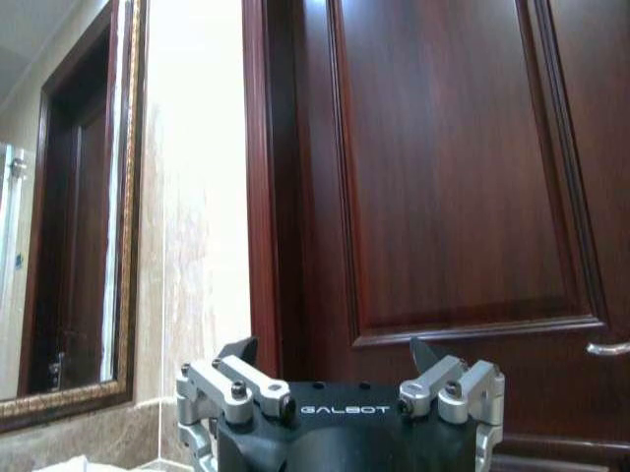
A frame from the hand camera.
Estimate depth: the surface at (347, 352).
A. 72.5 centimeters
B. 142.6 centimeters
A
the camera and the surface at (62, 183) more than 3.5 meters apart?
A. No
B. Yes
A
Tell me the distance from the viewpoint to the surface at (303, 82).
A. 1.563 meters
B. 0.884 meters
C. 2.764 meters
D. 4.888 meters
B
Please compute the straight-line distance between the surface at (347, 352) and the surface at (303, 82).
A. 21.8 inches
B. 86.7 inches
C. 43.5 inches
A
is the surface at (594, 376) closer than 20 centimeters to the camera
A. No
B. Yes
A
